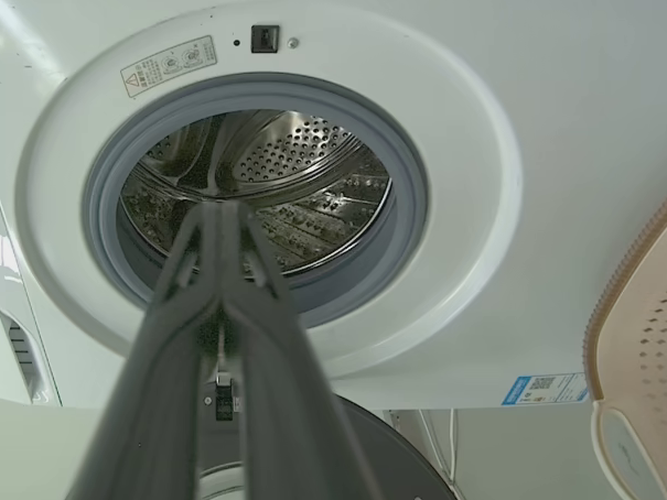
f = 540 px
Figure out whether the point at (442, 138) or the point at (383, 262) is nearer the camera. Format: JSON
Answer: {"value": "point at (442, 138)"}
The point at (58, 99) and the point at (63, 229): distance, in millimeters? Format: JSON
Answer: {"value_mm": 152}
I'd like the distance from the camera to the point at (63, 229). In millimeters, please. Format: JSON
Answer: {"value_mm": 508}
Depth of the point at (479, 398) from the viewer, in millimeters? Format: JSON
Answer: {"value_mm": 797}
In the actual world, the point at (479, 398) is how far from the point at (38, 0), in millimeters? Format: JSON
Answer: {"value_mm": 707}
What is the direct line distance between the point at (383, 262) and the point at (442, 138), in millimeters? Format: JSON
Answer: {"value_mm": 158}
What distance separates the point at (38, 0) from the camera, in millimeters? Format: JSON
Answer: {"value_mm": 343}
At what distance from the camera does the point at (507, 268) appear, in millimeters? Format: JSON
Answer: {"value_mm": 619}
